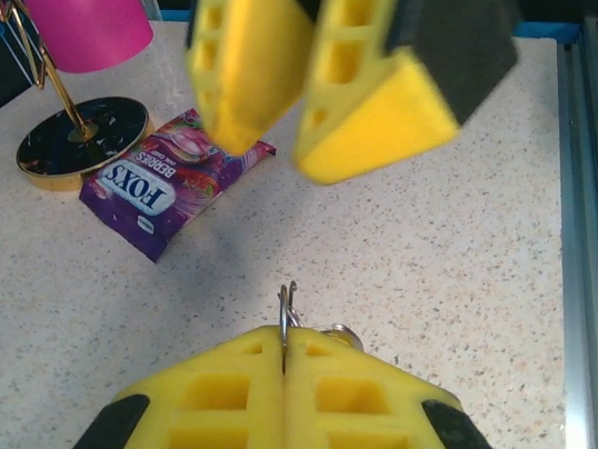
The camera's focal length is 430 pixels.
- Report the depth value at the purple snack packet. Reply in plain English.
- About 39.9 centimeters.
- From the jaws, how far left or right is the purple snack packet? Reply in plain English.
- Should be 11.7 centimeters left.
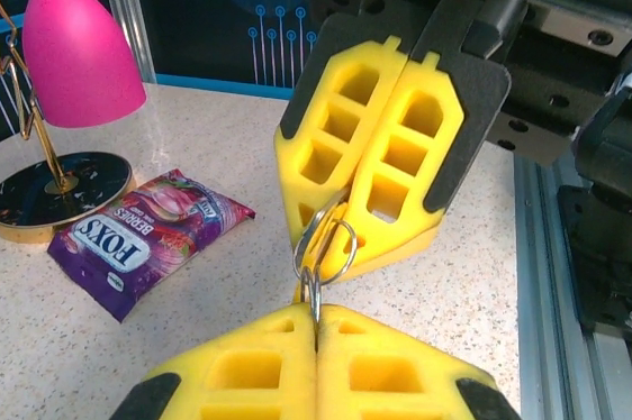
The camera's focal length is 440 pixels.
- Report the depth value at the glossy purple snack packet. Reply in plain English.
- About 39.4 centimeters.
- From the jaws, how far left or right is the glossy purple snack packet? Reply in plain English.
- Should be 18.1 centimeters left.
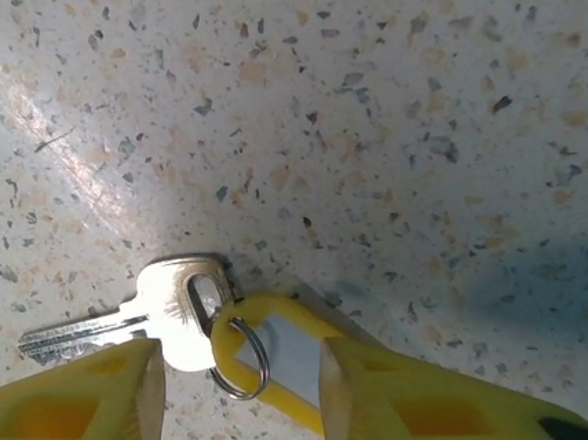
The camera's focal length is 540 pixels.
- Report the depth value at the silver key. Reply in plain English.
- About 11.4 centimeters.
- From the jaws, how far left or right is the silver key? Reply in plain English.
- Should be 1.5 centimeters left.
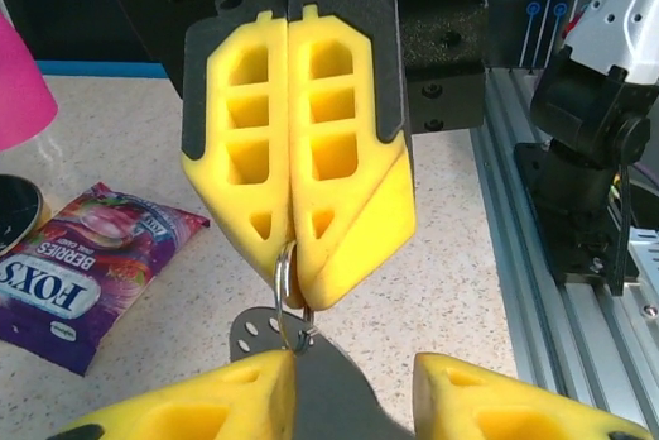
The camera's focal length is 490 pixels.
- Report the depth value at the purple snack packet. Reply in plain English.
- About 36.7 centimeters.
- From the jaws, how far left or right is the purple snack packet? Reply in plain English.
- Should be 22.7 centimeters left.
